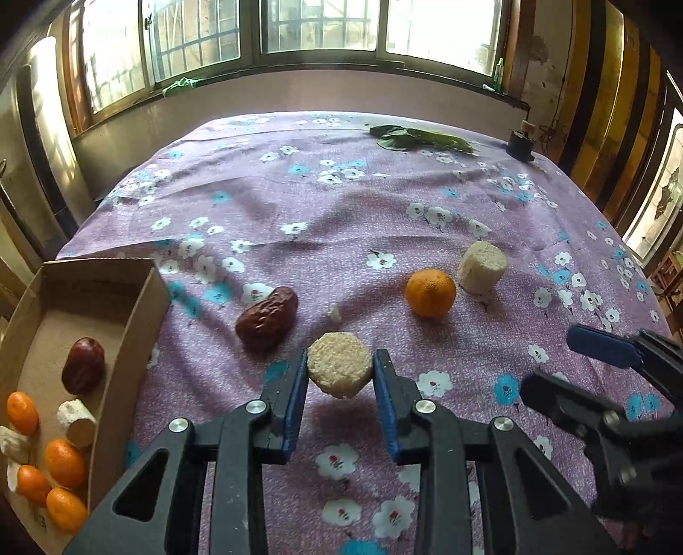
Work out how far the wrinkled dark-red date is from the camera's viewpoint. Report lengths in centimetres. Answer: Approximately 14.5 centimeters.
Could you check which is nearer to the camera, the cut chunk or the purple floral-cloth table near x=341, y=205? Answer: The cut chunk is closer.
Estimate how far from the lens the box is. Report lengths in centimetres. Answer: It's 13.4 centimeters away.
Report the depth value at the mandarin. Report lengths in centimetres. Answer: 15.7 centimeters.
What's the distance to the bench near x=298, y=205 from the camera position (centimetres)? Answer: It's roughly 24.8 centimeters from the lens.
